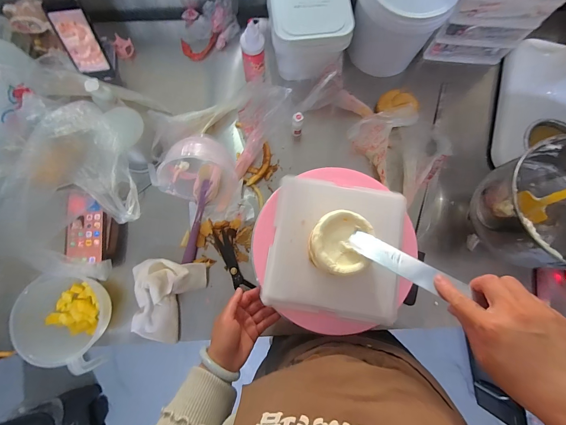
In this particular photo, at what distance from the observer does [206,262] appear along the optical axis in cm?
61.9

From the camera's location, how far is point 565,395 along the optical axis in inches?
9.30

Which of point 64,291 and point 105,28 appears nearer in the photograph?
point 64,291

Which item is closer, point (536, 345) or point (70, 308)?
point (536, 345)

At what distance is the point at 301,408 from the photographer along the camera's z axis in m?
0.30

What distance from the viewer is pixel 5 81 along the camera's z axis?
1.886ft

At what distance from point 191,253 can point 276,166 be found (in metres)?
0.27

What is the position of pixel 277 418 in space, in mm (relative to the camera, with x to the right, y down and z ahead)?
(-6, 210, 296)

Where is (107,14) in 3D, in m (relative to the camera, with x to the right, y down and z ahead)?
(-0.450, -0.507, 0.727)

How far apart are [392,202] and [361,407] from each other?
31.1 centimetres

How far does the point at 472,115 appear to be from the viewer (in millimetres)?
1087

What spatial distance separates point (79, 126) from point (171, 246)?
308 millimetres

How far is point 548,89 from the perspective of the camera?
2.083ft

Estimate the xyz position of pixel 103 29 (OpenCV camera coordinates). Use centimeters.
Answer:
(-47.1, -47.9, 74.7)

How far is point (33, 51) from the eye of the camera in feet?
2.35

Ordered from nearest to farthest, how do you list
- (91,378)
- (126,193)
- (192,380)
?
(192,380) → (126,193) → (91,378)

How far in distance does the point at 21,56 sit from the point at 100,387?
4.308 ft

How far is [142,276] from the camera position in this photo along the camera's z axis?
573 mm

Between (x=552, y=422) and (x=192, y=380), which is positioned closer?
(x=552, y=422)

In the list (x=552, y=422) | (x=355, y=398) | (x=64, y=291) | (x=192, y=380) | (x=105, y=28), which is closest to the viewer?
(x=552, y=422)

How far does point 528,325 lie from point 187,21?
0.91 m

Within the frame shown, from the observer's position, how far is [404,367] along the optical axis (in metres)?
0.43

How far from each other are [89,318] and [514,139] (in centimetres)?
100.0
